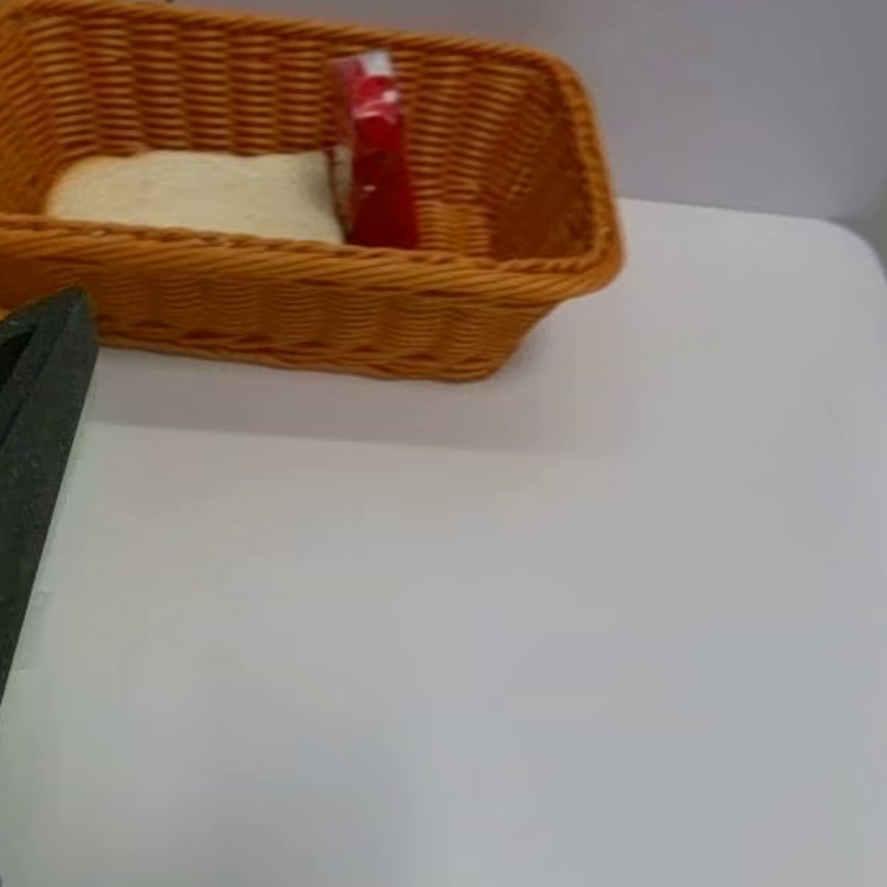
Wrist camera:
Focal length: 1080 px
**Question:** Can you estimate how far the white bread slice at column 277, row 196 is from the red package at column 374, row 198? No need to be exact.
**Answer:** Estimated: 6 cm.

